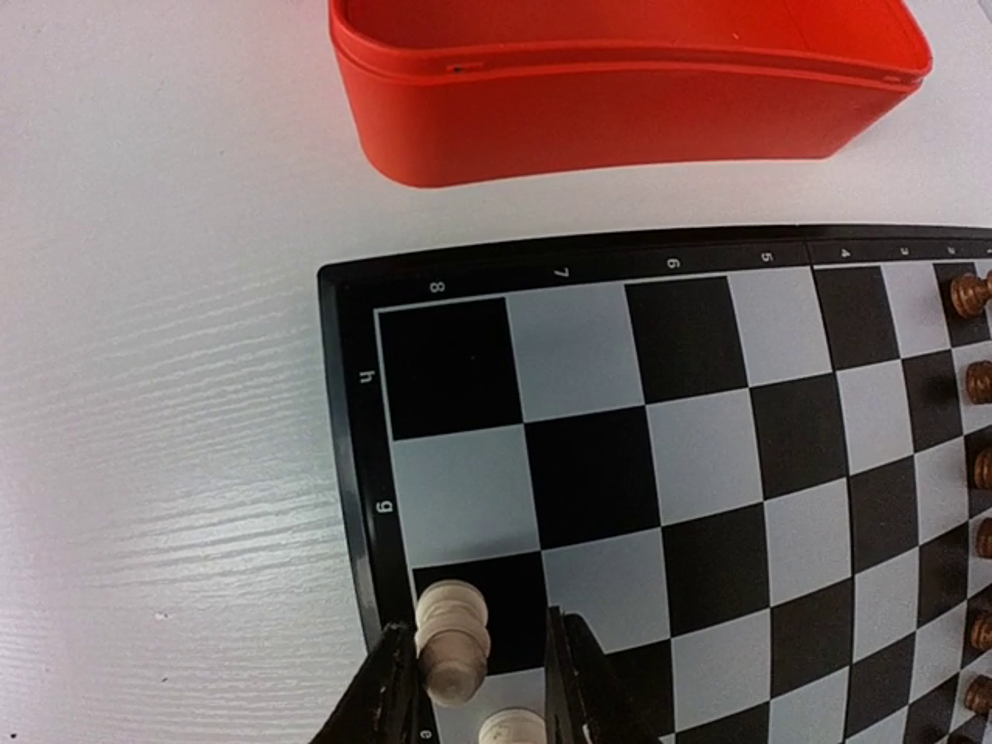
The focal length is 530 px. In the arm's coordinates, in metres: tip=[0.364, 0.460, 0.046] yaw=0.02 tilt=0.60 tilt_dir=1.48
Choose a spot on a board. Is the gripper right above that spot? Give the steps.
Board: pixel (701, 440)
Where the gripper would land: (481, 644)
Gap right in the image ≈ 0.060 m
Gap up in the image ≈ 0.038 m
Image right, in the arm's axes = (cos(yaw), sin(yaw)) = (cos(0.02), sin(0.02)) = (1.000, 0.020)
Image up, in the arm's axes = (-sin(yaw), cos(yaw)) = (-0.020, 1.000)
Move = gap right × image right + gap up × image up = 0.060 × (1.000, 0.020) + 0.038 × (-0.020, 1.000) = (0.059, 0.039) m
Goal = tip + move = (0.364, 0.460) + (0.059, 0.039) = (0.423, 0.499) m
Length of the move = √(0.059² + 0.039²) = 0.071 m
Lined up (within 0.02 m)? 0.071 ≥ 0.02, so no
